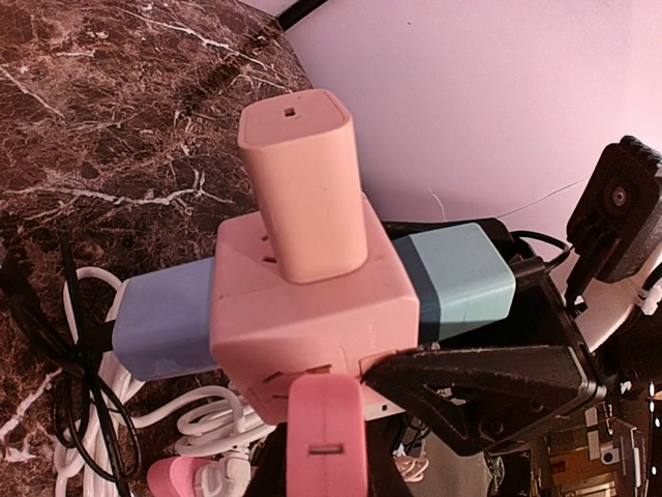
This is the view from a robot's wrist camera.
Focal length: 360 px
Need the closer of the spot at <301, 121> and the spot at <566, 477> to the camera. the spot at <301, 121>
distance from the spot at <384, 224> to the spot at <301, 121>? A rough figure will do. 8 cm
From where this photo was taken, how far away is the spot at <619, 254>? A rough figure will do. 10 cm
